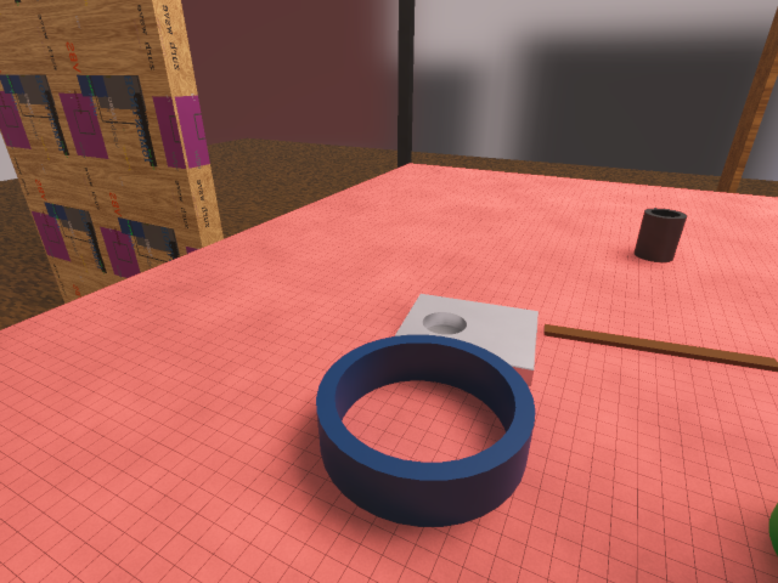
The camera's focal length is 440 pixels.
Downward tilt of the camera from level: 27°
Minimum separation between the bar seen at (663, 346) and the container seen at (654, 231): 141 mm
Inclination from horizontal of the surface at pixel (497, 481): 90°
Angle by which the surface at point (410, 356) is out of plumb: 0°
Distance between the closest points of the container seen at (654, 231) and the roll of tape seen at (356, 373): 243 mm
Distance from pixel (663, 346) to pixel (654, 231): 152 mm
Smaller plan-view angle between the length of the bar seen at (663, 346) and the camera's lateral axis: 18°
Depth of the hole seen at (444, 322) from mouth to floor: 10 mm
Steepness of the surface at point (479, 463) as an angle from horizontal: 0°
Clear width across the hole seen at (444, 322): 27 mm
